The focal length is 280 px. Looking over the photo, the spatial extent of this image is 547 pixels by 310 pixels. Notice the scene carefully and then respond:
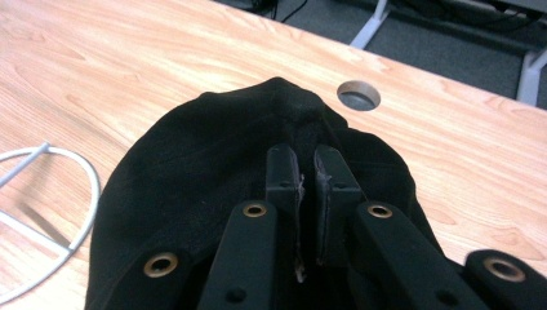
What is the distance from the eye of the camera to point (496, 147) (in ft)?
0.95

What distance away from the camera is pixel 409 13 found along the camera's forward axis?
150.4 cm

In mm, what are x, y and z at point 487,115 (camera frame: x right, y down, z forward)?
(243, -44, 316)

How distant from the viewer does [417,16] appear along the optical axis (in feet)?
4.90

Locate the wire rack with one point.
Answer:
[58, 247]

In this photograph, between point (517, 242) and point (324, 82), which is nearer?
point (517, 242)

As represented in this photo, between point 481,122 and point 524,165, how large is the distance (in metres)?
0.06

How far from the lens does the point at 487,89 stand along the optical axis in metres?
1.18

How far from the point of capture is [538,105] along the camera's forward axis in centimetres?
111.1

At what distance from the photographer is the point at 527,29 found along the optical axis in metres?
1.45

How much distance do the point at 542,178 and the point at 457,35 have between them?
1468mm

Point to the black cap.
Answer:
(194, 187)

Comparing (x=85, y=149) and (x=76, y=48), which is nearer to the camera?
(x=85, y=149)

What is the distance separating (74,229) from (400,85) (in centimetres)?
36.5

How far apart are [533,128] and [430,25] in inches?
55.91

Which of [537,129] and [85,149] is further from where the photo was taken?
[537,129]

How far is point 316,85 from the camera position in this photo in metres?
0.33

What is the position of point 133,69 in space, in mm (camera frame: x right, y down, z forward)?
(-169, -103, 338)

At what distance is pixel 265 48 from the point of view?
1.227 feet
